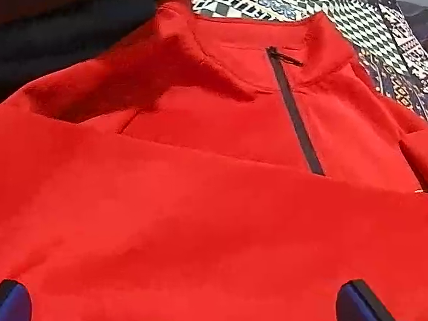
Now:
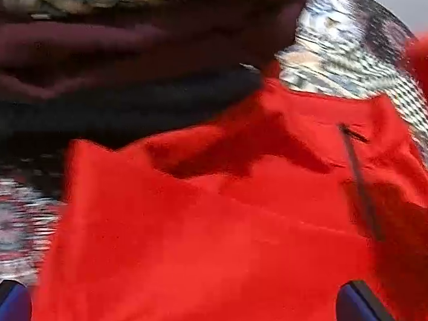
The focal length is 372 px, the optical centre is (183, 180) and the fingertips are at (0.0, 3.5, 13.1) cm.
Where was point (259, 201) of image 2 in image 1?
[171, 137]
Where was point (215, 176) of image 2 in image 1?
[114, 114]
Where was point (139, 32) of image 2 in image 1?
out of view
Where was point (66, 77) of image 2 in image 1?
out of view
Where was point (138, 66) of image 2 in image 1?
out of view
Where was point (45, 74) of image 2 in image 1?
out of view
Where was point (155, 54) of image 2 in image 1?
out of view
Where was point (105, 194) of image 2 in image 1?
out of view
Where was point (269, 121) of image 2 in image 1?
[167, 47]
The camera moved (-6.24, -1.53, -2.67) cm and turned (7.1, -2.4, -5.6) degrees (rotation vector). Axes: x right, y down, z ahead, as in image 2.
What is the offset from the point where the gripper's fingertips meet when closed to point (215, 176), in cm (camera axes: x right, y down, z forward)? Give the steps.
Same point in image 1: (114, 114)
Lens distortion: small
With the camera's turn undone = (114, 114) rotated by (-7.1, 2.4, 5.6) degrees = (135, 155)
Parallax in x = 135 - 215 = -80 px
Pixels from centre = 135 - 183 = -48 px
Depth = (focal length * move right - pixels from centre * move ahead) / parallax = (372 * (-6.24) - (-48) * (-2.67)) / (-80) = (-2321.28 - 128.16) / (-80) = -2449.44 / (-80) = 30.6 cm
Right of the camera = (x - centre x) * depth / focal length = (215 - 183) * 30.6 / 372 = 2.6 cm
Down from the camera = (y - centre y) * depth / focal length = (176 - 180) * 30.6 / 372 = -0.3 cm
Offset = (right, down, depth) - fingertips = (2.6, -0.3, 30.6) - (0.0, 3.5, 13.1) = (2.6, -3.8, 17.5) cm
Between the fingers? no
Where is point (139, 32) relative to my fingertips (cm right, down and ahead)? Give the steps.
Same point in image 1: out of view, so can't triangulate
Depth ~ 20.8 cm
Right of the camera ~ -2.6 cm
Down from the camera ~ -8.8 cm
Offset = (right, down, depth) - fingertips = (-2.6, -8.8, 20.8) - (0.0, 3.5, 13.1) = (-2.6, -12.3, 7.7) cm
Between the fingers? no
